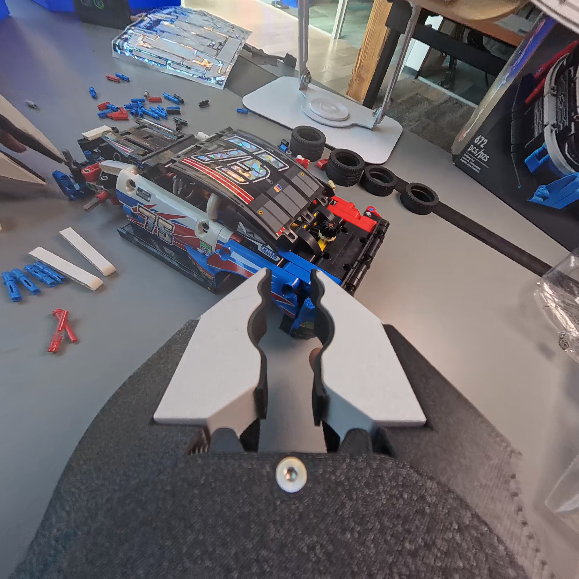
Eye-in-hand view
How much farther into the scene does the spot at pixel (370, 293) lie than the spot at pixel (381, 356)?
Around 14.7 cm
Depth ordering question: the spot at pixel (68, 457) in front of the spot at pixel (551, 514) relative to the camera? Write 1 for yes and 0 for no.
1
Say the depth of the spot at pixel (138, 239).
Around 20.7 cm
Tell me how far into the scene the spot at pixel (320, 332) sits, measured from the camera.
Around 10.7 cm
